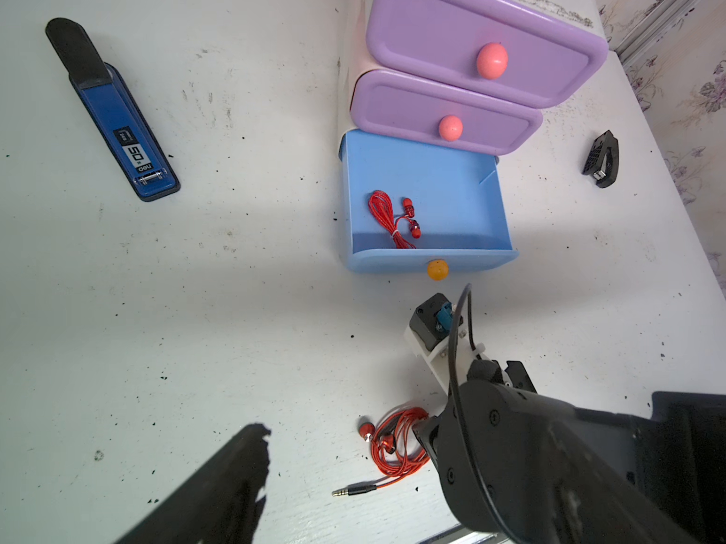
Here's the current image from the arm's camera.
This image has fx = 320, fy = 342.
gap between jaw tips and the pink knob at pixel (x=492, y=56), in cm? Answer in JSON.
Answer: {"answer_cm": 25.4}
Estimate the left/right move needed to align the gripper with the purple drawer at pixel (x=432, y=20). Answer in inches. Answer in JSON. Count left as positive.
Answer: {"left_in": -0.8}
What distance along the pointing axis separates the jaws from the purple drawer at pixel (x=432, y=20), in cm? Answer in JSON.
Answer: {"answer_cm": 21.4}
